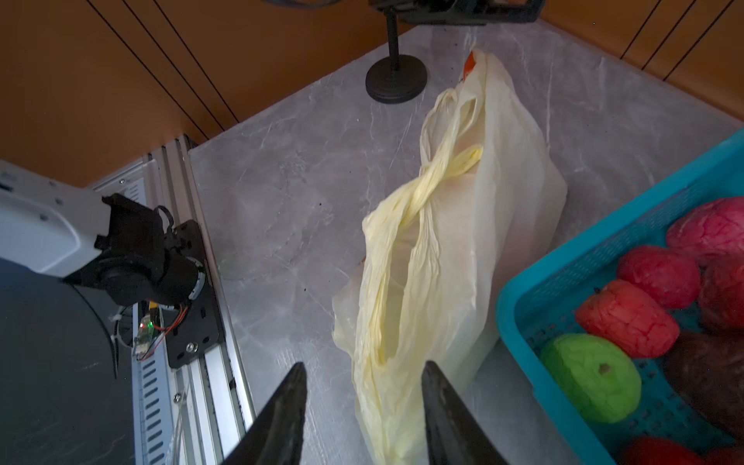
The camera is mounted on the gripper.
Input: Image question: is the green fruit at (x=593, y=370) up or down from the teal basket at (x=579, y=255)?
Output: Down
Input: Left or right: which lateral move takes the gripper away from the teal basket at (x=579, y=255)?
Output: Left
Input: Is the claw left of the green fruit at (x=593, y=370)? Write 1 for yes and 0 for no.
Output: 1
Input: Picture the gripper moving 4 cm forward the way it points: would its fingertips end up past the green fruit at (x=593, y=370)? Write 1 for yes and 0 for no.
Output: 0
